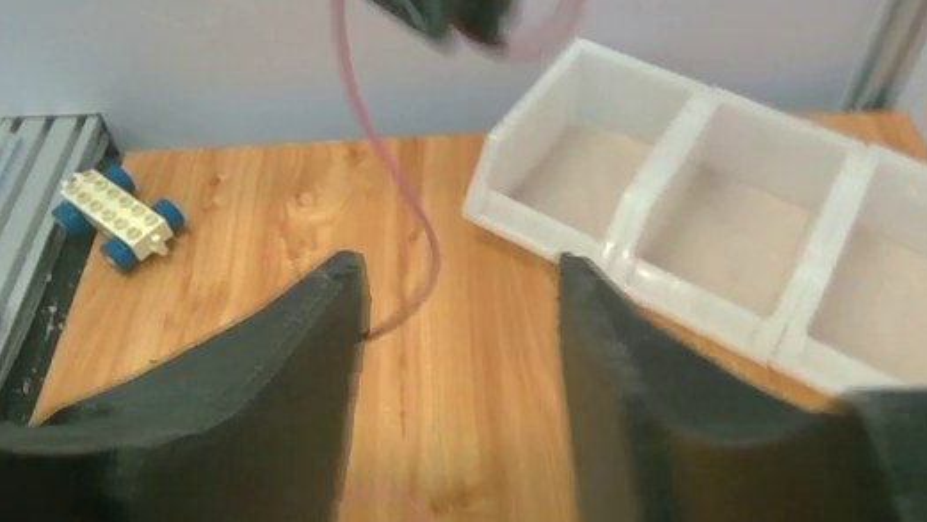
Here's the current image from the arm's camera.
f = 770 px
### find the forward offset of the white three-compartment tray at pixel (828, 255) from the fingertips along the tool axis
19.6 centimetres ahead.

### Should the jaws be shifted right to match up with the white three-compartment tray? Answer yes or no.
yes

